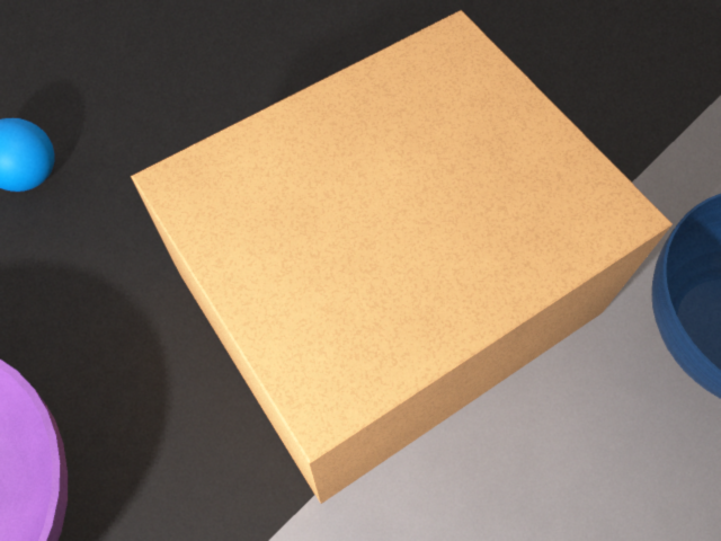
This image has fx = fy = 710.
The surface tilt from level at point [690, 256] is 50 degrees.
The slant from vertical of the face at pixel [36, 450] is 42 degrees.
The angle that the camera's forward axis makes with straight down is 26 degrees.
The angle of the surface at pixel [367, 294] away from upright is 90 degrees.
